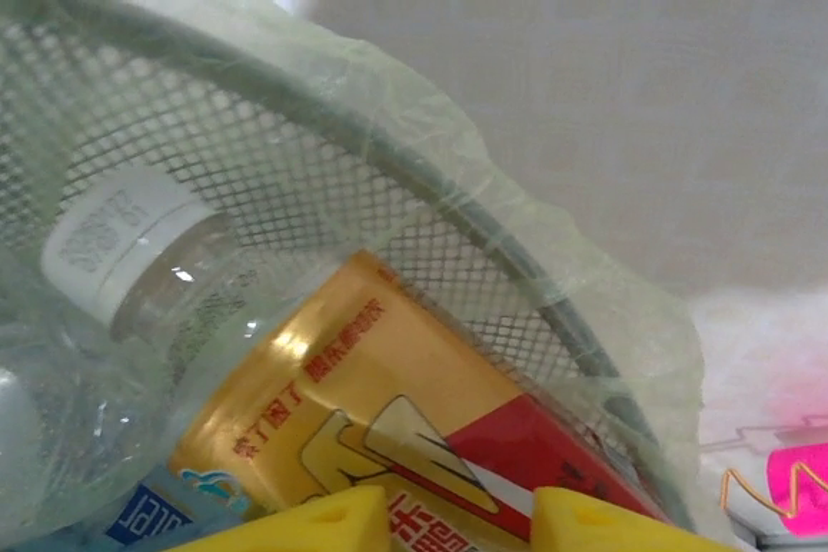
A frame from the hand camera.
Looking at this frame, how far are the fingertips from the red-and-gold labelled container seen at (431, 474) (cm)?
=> Something like 0.9 cm.
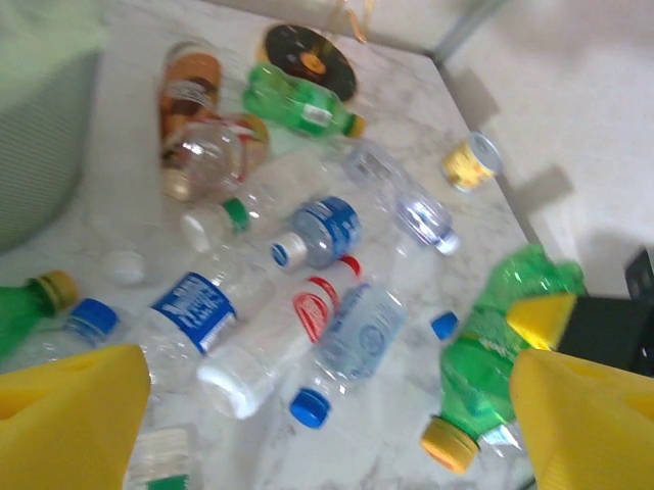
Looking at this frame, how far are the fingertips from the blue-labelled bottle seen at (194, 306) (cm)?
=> Something like 22.6 cm.
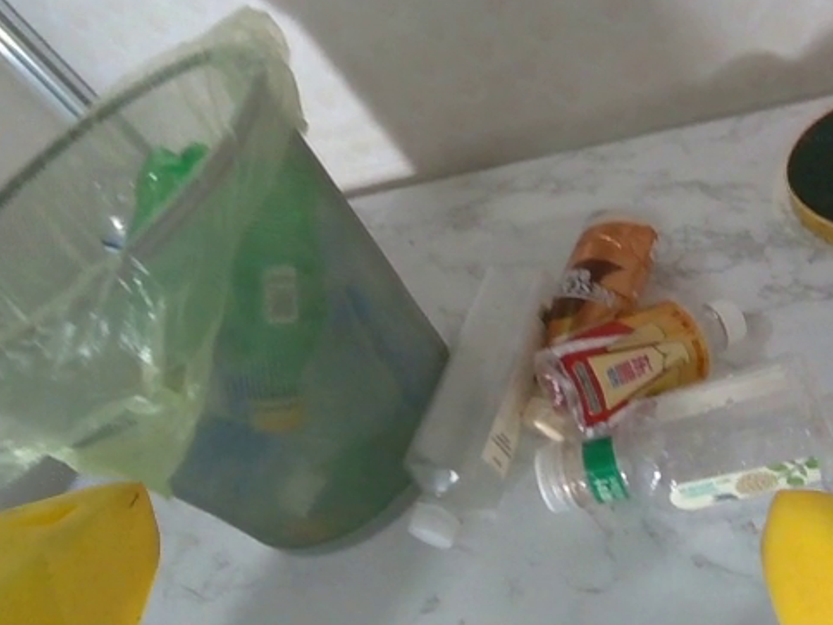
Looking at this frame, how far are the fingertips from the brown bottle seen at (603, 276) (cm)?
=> Something like 38.8 cm.
